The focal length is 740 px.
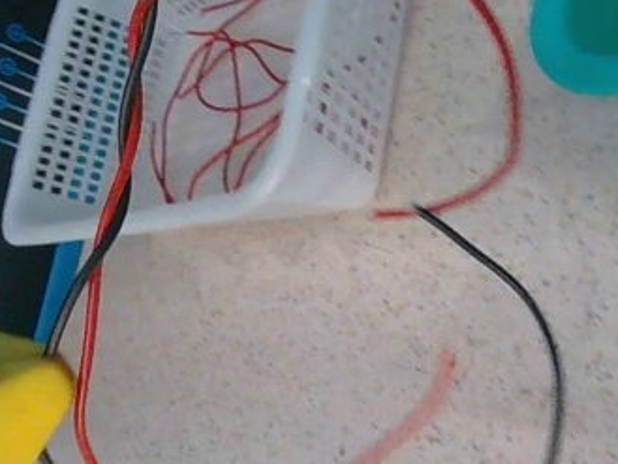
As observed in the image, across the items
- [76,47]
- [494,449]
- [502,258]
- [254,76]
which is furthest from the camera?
[76,47]

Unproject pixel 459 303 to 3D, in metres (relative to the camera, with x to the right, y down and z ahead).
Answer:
(0.077, 0.037, 0.374)

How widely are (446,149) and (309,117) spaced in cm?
9.6

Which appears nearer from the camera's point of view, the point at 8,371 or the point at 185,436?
the point at 8,371

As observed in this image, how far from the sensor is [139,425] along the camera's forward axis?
0.558m

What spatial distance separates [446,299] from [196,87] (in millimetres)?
326

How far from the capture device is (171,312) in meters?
0.569

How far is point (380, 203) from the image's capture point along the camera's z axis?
436 mm

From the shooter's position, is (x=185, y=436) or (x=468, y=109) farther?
(x=185, y=436)

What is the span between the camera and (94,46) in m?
0.637

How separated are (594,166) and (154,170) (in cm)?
39.5

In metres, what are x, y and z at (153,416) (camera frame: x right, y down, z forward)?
(-0.117, 0.138, 0.548)

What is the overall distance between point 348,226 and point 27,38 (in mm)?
485

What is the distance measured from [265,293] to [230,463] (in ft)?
0.368

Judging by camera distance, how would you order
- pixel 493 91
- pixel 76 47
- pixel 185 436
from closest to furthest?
pixel 493 91 → pixel 185 436 → pixel 76 47

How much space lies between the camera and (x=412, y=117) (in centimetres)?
43.7

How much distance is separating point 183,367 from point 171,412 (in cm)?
3.3

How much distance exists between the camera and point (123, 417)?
57.9cm

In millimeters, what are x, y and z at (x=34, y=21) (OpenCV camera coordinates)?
(-281, -215, 775)

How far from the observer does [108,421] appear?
594 mm

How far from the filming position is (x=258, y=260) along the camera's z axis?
0.509 m

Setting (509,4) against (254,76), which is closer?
(509,4)

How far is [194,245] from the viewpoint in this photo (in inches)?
22.56
